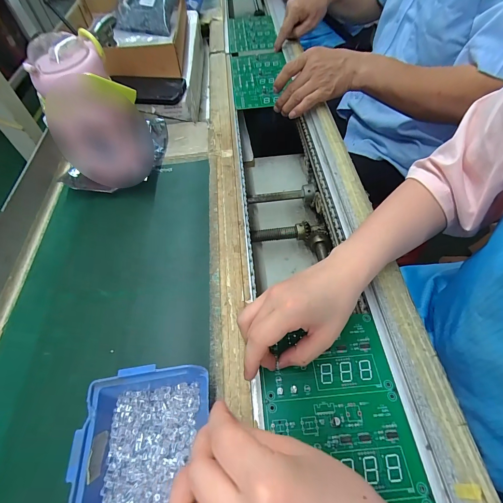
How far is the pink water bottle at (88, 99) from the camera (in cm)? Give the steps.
Edge pixels: (60, 31), (123, 188)
Actual size ≈ 23.4 cm
Size in pixels = √((123 - 60)² + (188 - 31)²) = 169 px
Focal length ≈ 290 px
Distance from the camera = focal length · actual size / size in pixels = 290 · 23.4 / 169 = 40.2 cm
